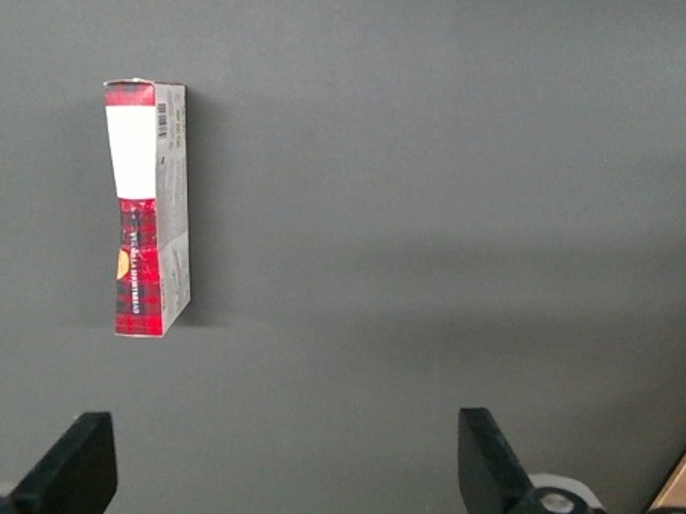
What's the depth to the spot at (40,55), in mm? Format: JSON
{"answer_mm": 498}
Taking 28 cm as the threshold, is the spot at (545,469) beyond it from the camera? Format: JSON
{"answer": true}
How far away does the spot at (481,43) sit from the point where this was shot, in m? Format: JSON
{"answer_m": 0.51}
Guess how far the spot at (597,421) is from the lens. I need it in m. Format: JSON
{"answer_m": 0.62}
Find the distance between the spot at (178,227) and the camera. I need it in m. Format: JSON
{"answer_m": 0.51}
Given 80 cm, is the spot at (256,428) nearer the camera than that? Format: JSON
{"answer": true}
